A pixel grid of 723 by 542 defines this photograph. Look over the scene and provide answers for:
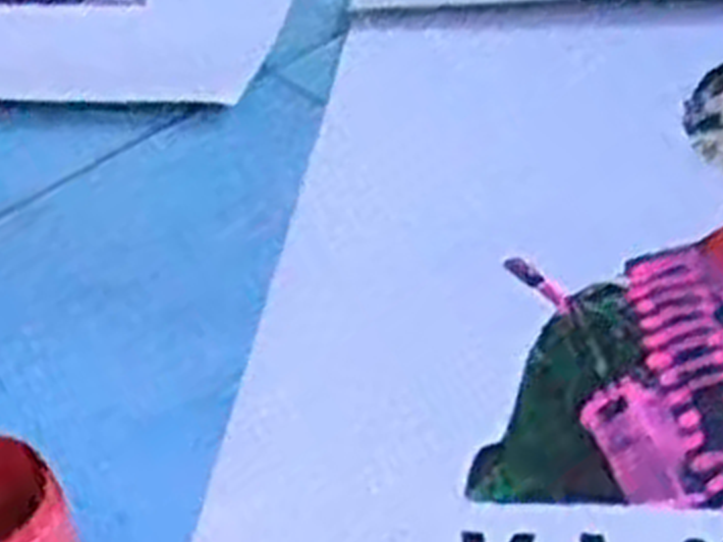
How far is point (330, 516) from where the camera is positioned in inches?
32.69

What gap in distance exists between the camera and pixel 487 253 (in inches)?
40.02

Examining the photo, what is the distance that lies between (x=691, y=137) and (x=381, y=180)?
23.6cm

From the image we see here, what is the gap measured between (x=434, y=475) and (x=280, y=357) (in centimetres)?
15.1

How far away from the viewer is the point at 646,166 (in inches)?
41.53

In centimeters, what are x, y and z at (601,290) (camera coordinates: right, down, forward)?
(16.1, 1.3, 95.6)

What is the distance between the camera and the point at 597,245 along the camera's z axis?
98.2cm

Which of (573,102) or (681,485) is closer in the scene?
(681,485)

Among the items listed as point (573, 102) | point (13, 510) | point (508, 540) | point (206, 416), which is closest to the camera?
point (13, 510)

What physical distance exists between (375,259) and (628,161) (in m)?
0.20

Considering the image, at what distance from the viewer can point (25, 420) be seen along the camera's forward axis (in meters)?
0.91

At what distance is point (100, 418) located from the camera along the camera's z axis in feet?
2.99

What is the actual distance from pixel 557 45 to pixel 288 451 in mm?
577

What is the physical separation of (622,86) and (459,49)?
15.3 centimetres

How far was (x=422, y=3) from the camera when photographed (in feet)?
4.35

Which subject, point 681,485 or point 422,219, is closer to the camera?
point 681,485

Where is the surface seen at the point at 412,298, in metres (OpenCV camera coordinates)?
(0.036, 0.020, 1.001)

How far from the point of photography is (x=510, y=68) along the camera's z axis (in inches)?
49.93

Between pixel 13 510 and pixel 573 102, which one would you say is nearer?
pixel 13 510

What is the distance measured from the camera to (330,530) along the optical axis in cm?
82.1

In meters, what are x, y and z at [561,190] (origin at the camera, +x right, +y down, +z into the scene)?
(0.147, -0.059, 1.057)

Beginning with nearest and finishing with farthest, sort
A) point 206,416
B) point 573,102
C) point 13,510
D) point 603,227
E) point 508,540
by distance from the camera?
1. point 13,510
2. point 508,540
3. point 206,416
4. point 603,227
5. point 573,102

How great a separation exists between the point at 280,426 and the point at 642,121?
1.377 feet
